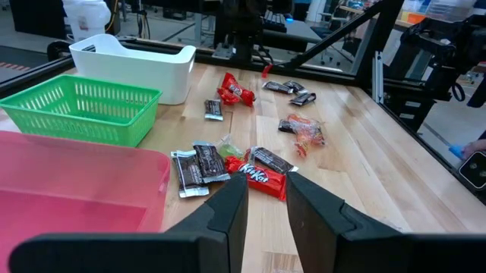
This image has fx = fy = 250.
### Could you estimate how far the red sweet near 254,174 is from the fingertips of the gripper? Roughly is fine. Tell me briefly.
Estimated at 187 millimeters.

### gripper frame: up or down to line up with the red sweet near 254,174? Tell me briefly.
Shift down.

